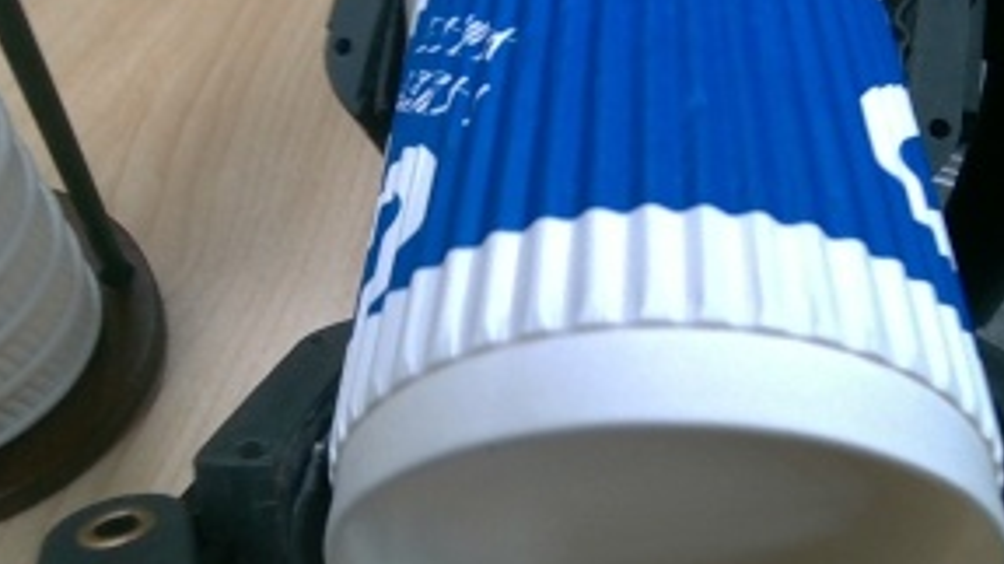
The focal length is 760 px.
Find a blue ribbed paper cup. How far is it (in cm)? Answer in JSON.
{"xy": [669, 439], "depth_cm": 5.5}
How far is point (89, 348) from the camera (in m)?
0.195
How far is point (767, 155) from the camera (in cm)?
6.4
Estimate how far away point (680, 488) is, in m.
0.063
